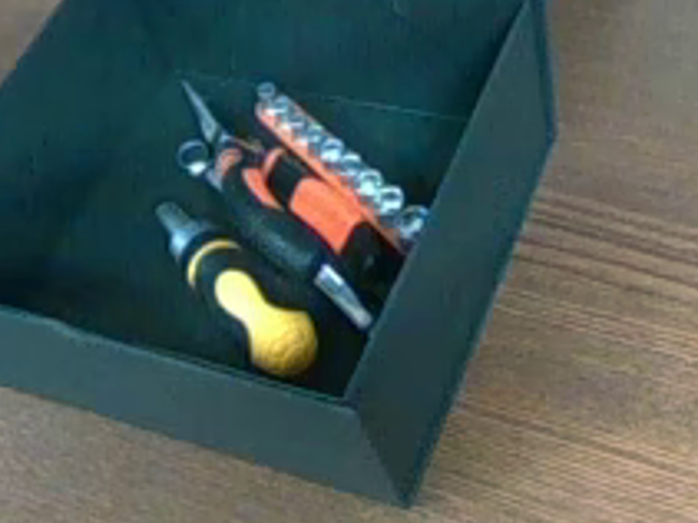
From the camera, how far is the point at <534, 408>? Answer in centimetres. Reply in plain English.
About 39.4 centimeters from the camera.

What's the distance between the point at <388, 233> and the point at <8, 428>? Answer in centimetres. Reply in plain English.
roughly 17.3 centimeters

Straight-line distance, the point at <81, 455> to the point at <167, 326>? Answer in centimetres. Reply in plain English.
roughly 6.2 centimeters

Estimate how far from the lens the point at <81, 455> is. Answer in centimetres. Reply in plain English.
Maybe 42.8 centimeters.

